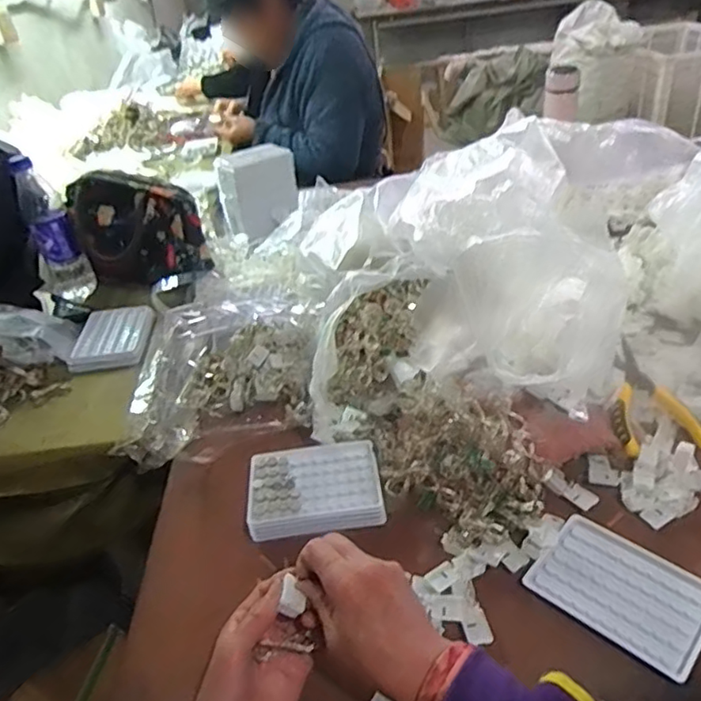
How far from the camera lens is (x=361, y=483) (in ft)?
1.964

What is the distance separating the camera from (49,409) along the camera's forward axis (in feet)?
2.455

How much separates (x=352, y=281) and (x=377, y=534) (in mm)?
283

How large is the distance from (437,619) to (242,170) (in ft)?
2.973

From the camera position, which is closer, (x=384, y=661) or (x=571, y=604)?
(x=384, y=661)

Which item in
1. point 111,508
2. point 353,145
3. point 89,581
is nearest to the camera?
point 111,508

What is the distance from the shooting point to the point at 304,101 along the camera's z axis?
1528mm

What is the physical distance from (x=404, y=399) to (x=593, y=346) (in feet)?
0.666

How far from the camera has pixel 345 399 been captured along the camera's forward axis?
73.1 cm

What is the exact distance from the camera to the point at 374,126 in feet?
5.437

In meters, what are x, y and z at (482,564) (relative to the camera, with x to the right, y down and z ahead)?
(0.116, 0.188, 0.524)

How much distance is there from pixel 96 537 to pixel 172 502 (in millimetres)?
233

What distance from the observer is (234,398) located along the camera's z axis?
30.18 inches

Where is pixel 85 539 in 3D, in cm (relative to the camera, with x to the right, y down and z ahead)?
(-35.3, 25.1, 79.2)

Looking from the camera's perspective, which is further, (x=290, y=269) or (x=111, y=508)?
(x=290, y=269)

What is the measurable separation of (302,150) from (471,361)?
1044 millimetres

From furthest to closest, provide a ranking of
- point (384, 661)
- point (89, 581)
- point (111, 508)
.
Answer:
point (89, 581)
point (111, 508)
point (384, 661)

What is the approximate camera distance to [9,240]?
964mm

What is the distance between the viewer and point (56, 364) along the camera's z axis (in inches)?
32.15

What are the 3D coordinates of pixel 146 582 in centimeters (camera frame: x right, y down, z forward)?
(-19.3, 22.0, 56.5)

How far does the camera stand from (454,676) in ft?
1.209

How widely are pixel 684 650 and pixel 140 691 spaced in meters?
0.429

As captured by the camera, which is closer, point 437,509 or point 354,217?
point 437,509
